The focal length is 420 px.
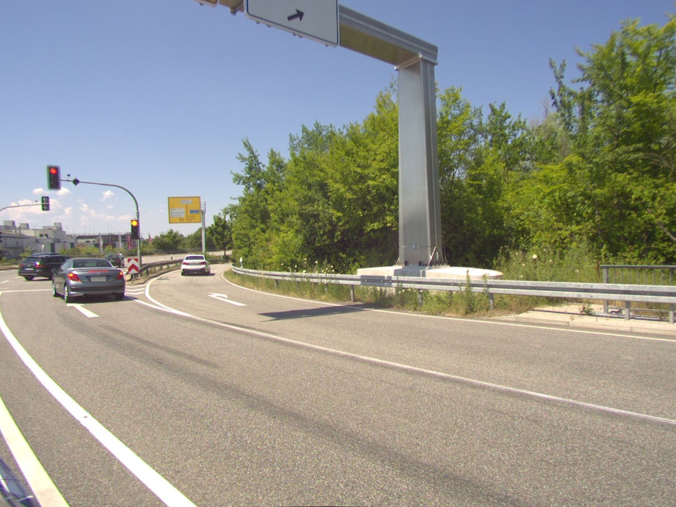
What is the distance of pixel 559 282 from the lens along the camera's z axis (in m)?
8.94

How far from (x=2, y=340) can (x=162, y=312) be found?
3.89 metres

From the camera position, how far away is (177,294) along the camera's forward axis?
1624 centimetres

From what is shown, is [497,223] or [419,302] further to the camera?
[497,223]

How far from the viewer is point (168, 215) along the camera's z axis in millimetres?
56032

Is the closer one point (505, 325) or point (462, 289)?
point (505, 325)

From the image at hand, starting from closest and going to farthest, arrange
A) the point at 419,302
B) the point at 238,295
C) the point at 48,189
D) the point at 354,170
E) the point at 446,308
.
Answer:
the point at 446,308
the point at 419,302
the point at 238,295
the point at 354,170
the point at 48,189

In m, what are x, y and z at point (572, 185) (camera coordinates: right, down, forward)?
(7.77, -2.21, 14.26)

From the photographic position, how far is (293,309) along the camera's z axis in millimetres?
11498

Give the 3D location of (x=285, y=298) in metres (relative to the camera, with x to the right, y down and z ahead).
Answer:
(-1.81, 1.52, 14.55)

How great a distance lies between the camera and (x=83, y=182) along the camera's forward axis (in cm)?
2488

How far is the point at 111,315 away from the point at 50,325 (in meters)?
1.63

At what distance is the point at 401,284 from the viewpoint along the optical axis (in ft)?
38.6

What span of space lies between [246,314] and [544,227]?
10526mm

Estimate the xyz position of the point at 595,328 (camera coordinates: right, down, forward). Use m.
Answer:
(4.74, 1.34, 7.91)

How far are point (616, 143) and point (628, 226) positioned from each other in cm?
259

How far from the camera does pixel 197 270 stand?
91.3 ft

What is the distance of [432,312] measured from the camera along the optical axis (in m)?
10.7

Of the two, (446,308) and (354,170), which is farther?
(354,170)

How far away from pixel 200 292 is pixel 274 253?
19.4ft

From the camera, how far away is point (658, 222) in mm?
12954

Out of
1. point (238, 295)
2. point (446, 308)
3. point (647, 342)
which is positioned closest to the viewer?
point (647, 342)

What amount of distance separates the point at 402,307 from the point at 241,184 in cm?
2345
